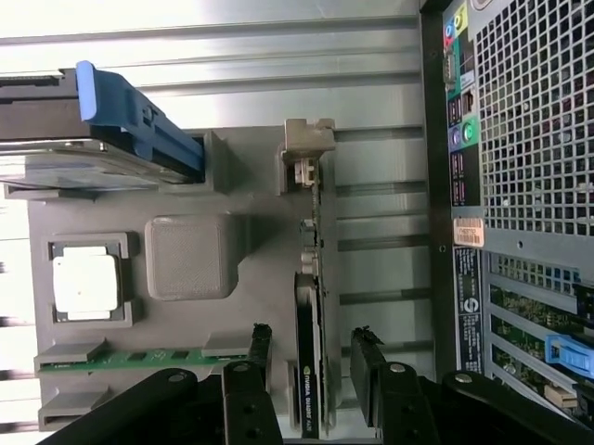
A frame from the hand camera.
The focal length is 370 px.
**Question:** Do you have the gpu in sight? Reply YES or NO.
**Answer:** YES

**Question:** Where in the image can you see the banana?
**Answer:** I can't tell, because I don't see any banana.

